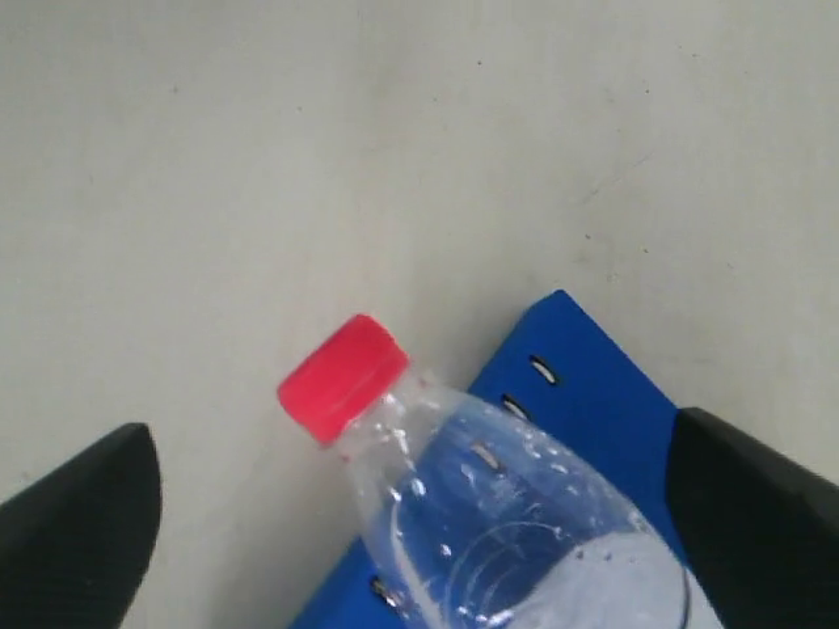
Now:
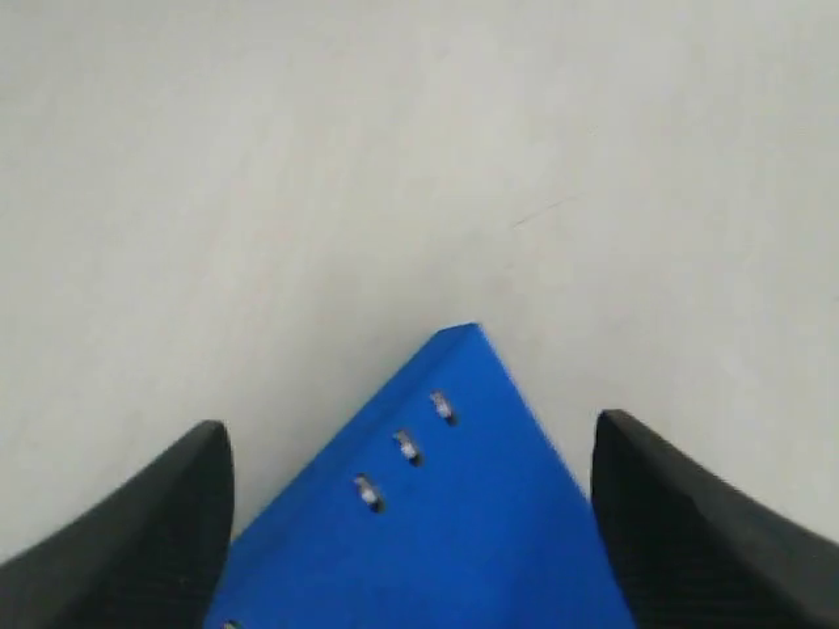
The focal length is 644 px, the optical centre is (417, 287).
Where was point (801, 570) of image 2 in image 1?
on the gripper
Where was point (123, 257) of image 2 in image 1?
[239, 281]
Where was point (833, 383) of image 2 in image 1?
out of view
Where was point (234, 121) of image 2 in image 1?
[310, 147]
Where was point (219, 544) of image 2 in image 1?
on the gripper
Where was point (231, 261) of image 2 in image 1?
[329, 270]
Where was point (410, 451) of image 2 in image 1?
[520, 415]
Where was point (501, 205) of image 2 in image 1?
[569, 176]
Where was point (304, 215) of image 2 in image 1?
[386, 219]
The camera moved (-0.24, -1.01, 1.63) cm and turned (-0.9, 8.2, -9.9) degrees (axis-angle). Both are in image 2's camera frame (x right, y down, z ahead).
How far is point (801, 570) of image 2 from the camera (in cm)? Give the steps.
Same point in image 1: it moves with the camera, so can't triangulate
Estimated depth ≈ 6.8 cm
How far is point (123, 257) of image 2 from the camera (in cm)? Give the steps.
Same point in image 1: (239, 281)
Lens distortion: small
With the camera's turn undone = (239, 281) rotated by (0.9, -8.2, 9.9) degrees = (140, 230)
Parallax in y = 230 - 257 = -27 px
Pixels from centre = 230 - 287 = -57 px
Depth = (focal length * move down - pixels from centre * move ahead) / parallax = (644 * (-1.01) - (-57) * 1.63) / (-27) = (-650.44 - (-92.91)) / (-27) = -557.53 / (-27) = 20.6 cm
